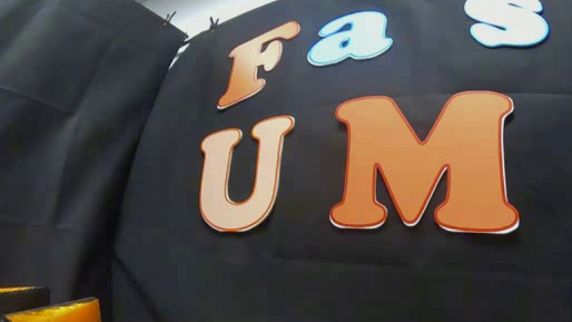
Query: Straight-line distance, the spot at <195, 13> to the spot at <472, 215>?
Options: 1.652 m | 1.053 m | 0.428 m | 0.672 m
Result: 1.652 m
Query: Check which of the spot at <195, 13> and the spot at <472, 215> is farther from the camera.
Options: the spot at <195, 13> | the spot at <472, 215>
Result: the spot at <195, 13>
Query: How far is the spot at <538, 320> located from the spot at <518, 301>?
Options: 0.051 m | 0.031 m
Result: 0.051 m
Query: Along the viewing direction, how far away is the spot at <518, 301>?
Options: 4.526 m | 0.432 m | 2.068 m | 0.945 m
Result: 0.432 m
